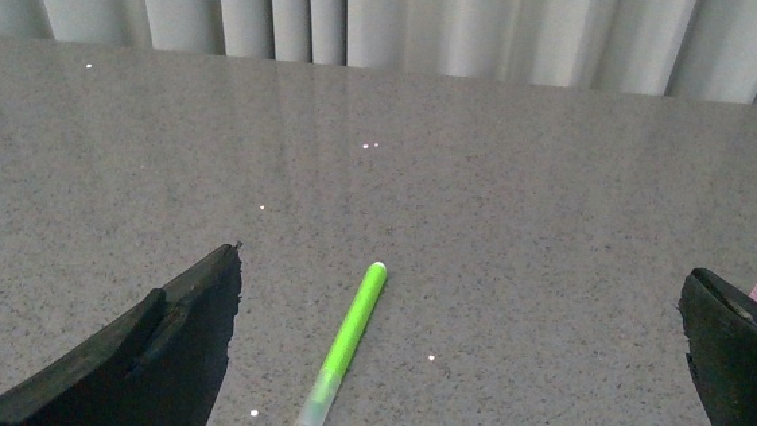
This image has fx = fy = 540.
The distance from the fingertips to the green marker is 271 mm.
